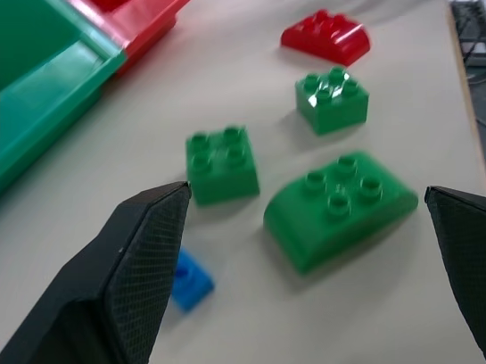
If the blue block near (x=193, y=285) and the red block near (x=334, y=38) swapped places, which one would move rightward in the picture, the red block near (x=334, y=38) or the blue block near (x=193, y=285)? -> the blue block
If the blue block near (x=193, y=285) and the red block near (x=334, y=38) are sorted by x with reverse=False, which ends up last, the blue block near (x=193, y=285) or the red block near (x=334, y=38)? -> the red block
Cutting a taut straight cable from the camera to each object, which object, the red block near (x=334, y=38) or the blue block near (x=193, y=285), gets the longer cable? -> the red block
